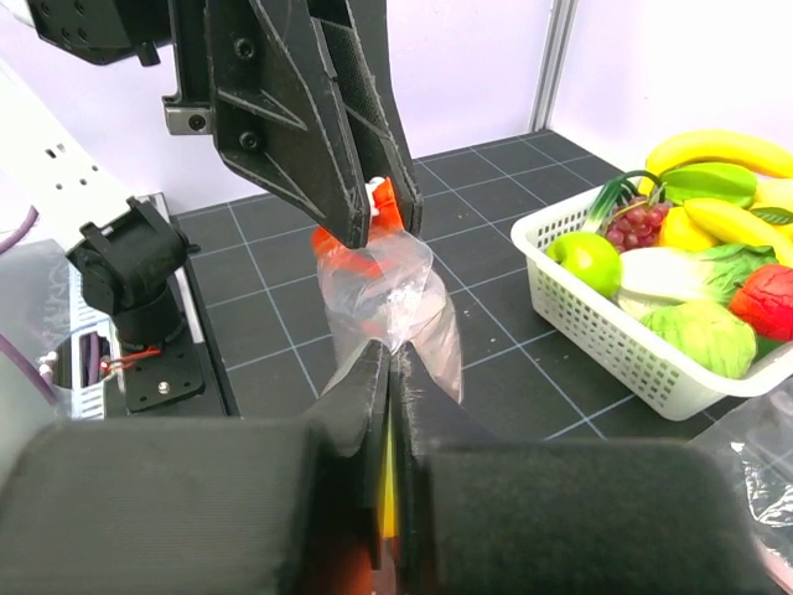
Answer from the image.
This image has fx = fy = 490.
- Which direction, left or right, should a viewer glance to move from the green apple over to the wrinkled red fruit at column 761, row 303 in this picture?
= right
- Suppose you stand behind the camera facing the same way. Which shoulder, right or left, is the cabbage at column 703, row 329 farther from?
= left
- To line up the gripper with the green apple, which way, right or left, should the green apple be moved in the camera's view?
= left
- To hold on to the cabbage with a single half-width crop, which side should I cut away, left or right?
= left
